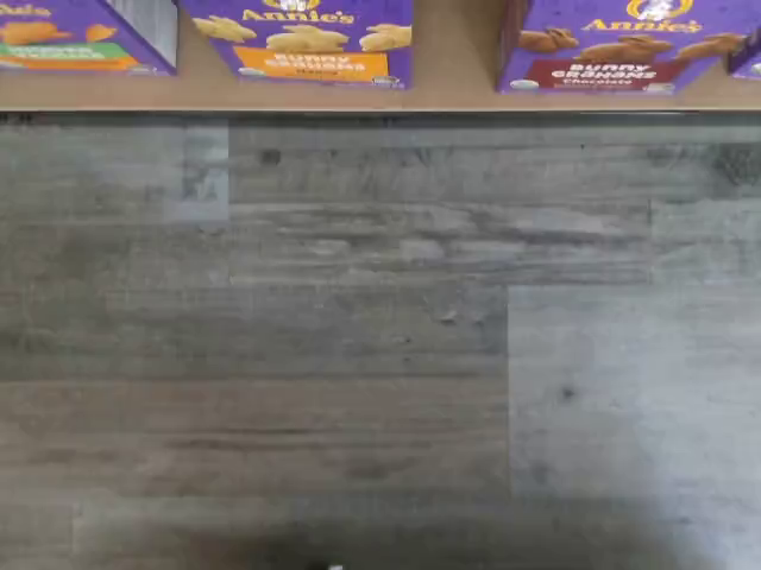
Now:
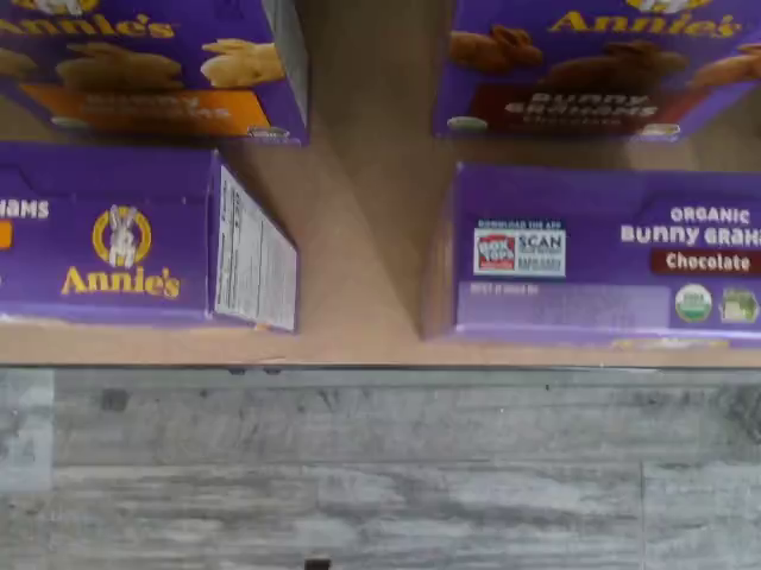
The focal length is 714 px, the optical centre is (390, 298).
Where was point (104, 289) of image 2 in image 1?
out of view
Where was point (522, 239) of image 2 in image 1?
out of view
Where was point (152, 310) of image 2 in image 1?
out of view
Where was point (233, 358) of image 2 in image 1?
[365, 106]
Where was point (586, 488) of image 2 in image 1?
[608, 218]
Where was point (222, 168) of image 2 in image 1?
out of view
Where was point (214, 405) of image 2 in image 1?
[341, 161]
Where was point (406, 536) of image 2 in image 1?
[478, 252]
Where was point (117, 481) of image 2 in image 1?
[275, 213]
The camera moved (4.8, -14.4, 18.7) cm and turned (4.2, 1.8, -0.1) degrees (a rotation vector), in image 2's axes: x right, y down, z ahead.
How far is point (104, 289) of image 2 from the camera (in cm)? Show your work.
Match in image 1: out of view, so can't triangulate
Depth by eye ≈ 19.4 cm
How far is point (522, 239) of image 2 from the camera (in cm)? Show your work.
Match in image 1: out of view, so can't triangulate
Depth by eye ≈ 19.4 cm
